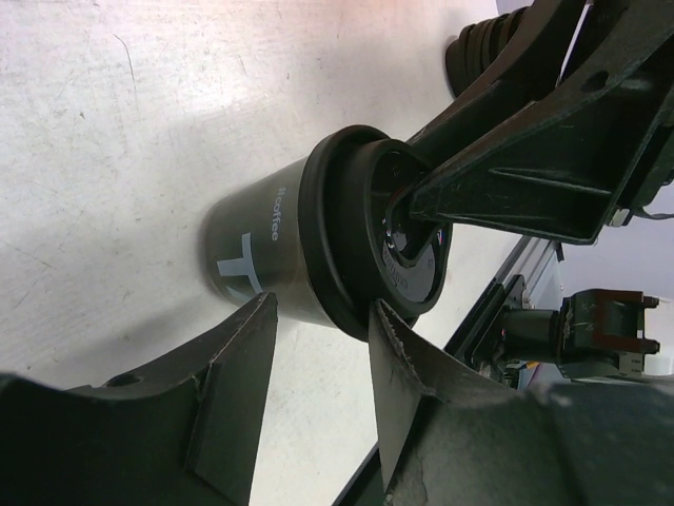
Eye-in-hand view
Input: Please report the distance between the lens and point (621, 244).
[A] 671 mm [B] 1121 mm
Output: A
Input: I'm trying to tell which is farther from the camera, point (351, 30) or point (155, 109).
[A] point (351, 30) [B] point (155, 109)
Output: A
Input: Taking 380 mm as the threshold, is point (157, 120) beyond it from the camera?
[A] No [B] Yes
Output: A
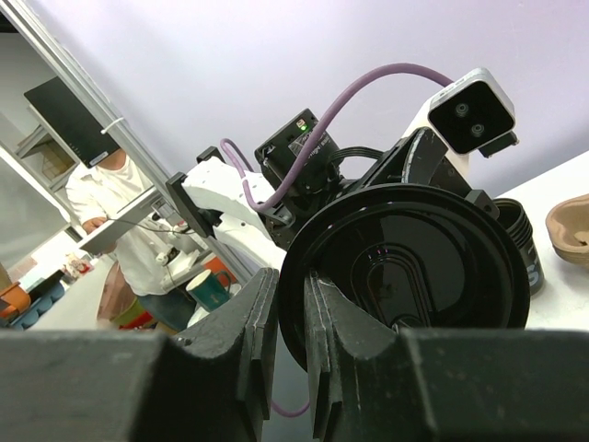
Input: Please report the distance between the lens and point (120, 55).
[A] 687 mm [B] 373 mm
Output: A
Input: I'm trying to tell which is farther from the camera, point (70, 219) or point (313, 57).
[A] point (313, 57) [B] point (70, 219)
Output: B
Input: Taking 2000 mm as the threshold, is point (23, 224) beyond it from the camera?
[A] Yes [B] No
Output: A
